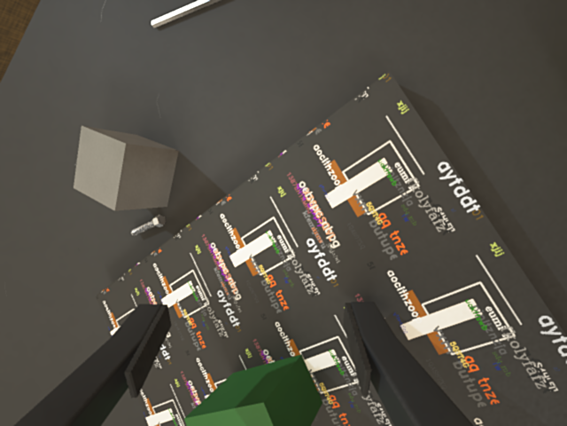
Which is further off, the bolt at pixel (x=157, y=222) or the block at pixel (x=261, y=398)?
The bolt, by depth.
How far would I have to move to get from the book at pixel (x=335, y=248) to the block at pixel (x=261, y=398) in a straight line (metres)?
I get 0.060 metres.
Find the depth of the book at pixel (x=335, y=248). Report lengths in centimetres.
I'd say 12.0 centimetres.
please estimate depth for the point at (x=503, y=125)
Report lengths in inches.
4.1 inches or so.
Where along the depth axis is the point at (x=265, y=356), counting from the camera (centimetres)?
About 14.0 centimetres.
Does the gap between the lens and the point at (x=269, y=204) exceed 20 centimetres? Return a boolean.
False
